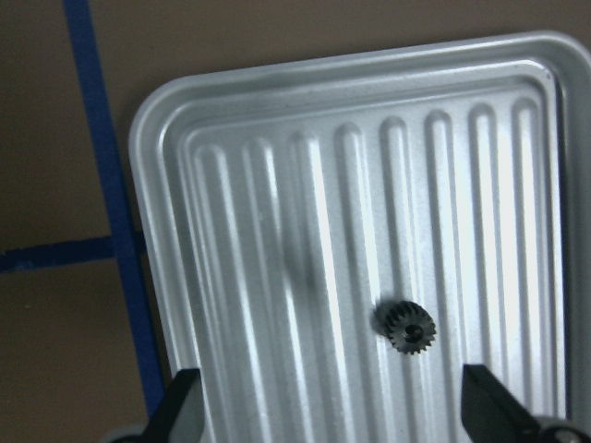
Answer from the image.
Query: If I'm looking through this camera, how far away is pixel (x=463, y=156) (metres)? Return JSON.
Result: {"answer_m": 0.194}
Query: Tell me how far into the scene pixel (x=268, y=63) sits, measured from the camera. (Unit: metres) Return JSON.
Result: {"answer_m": 0.182}
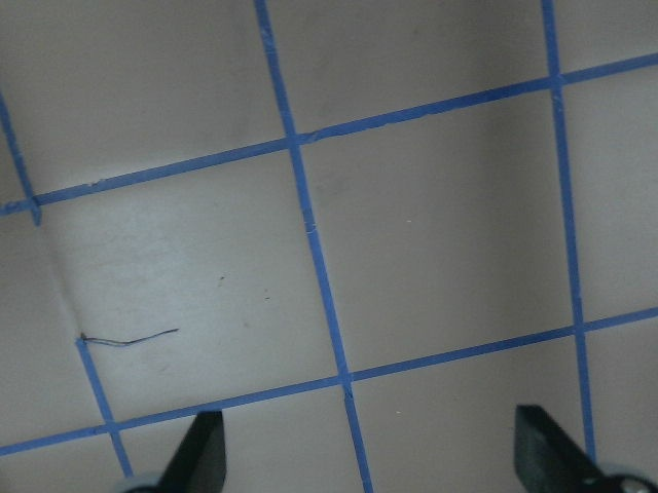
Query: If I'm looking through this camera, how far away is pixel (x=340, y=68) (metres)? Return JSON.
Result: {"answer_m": 0.418}
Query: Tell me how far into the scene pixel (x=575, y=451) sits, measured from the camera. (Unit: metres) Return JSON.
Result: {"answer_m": 0.117}
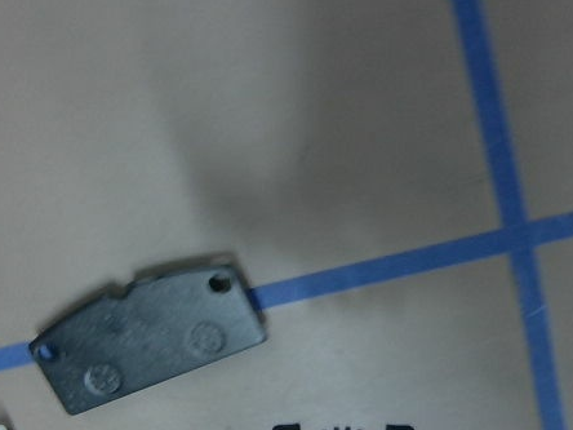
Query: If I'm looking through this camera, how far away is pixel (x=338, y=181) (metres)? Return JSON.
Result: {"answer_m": 0.225}
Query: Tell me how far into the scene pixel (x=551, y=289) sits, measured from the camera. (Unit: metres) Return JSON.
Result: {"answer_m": 0.232}
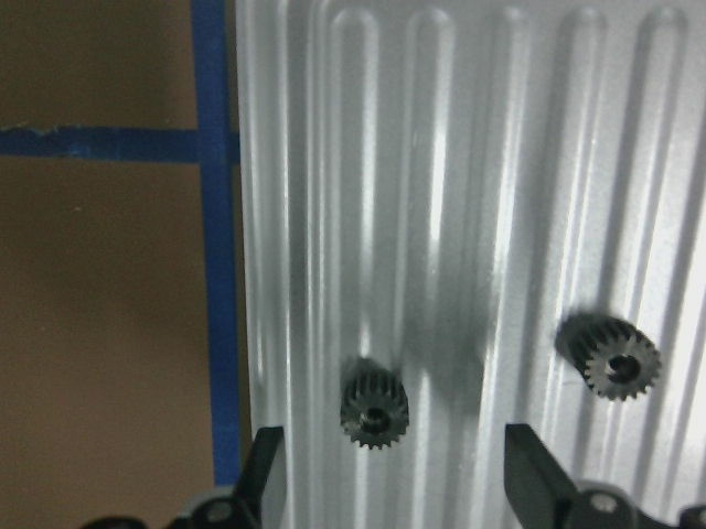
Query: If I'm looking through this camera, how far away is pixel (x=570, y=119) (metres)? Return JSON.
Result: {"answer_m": 0.142}
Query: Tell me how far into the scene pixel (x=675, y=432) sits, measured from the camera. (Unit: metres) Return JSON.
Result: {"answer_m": 0.162}
